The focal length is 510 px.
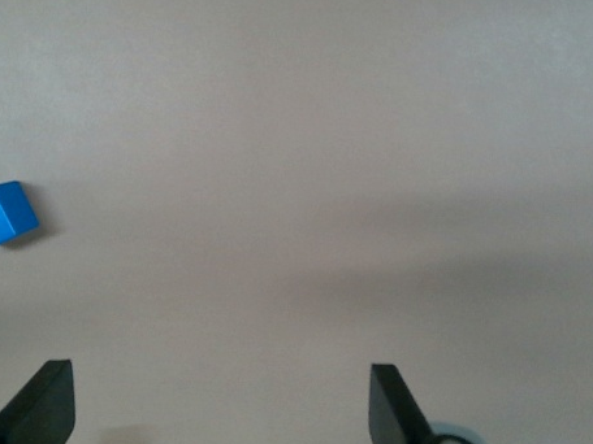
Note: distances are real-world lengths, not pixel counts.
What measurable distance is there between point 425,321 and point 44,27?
1.539ft

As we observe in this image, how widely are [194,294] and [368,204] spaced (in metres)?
0.194

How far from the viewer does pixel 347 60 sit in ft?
1.549

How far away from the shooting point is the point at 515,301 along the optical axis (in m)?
0.528

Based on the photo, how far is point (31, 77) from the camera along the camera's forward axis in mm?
452

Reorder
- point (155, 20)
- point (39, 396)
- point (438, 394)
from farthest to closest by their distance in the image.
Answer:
1. point (438, 394)
2. point (155, 20)
3. point (39, 396)

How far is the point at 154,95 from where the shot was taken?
0.464 meters

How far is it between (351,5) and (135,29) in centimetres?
20.4

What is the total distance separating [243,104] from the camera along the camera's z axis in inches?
18.58

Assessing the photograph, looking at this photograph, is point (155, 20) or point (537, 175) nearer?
point (155, 20)

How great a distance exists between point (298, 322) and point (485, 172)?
0.777 ft

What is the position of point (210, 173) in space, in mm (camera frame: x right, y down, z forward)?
(-84, -47, 481)

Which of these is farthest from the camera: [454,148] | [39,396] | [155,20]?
[454,148]

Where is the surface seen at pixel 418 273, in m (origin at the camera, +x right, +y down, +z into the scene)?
(0.120, 0.050, 0.515)

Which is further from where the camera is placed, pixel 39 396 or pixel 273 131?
pixel 273 131

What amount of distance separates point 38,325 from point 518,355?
49.0cm

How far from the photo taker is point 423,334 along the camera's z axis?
0.527 meters

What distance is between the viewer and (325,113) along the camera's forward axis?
0.479 metres

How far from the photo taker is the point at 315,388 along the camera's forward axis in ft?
1.740

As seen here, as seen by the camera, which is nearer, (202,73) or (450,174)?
(202,73)

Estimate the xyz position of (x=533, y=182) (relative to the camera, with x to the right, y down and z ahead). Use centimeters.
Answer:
(23.2, -4.0, 50.7)

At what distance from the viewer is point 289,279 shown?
0.506 meters

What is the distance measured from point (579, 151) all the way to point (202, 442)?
48.1 cm
